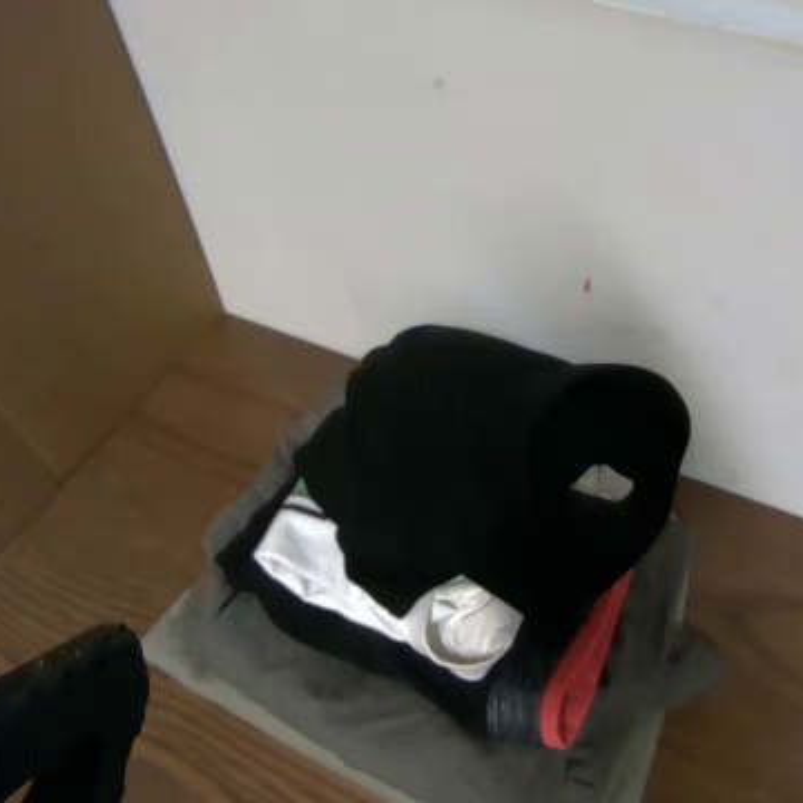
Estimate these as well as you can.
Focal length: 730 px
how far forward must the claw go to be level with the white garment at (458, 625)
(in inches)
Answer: 10.1 in in the pointing direction.
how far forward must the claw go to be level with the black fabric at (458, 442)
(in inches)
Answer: 12.7 in in the pointing direction.
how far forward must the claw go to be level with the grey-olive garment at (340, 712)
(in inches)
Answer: 9.3 in in the pointing direction.
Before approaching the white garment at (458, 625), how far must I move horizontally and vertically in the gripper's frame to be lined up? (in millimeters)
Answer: To center the white garment at (458, 625) on the tool axis, the gripper moves 21 mm to the left and 237 mm down.
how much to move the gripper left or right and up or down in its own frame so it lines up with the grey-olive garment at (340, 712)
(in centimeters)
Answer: You'd move 9.1 cm to the left and 28.5 cm down.
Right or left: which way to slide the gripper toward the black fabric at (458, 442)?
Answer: Looks like left.
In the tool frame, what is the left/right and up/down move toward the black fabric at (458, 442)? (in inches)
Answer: The sideways and vertical offset from the gripper's axis to the black fabric at (458, 442) is 0.8 in to the left and 5.8 in down.
